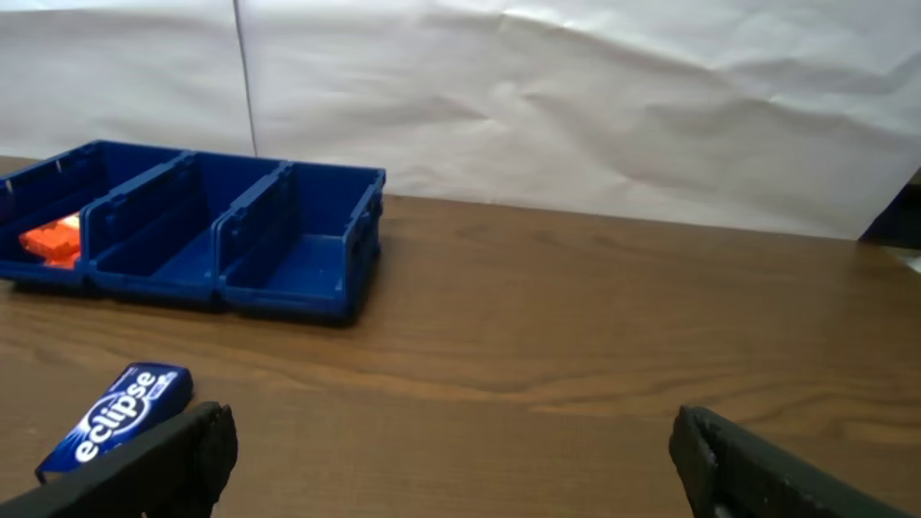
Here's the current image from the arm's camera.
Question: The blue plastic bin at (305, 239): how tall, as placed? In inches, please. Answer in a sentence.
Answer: It stands 3.2 in high.

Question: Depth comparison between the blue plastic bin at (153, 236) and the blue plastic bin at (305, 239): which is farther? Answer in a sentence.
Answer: My answer is the blue plastic bin at (305, 239).

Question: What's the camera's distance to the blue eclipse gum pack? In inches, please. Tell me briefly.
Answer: Approximately 10.7 in.

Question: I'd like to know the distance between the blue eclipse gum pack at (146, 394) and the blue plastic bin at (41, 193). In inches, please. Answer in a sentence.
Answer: I get 10.1 in.

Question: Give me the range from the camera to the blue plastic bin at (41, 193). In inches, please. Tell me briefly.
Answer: Somewhere near 15.8 in.

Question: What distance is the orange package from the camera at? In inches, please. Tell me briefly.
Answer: Roughly 14.7 in.

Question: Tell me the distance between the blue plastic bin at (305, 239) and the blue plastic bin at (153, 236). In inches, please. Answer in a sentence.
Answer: It's about 5.3 in.

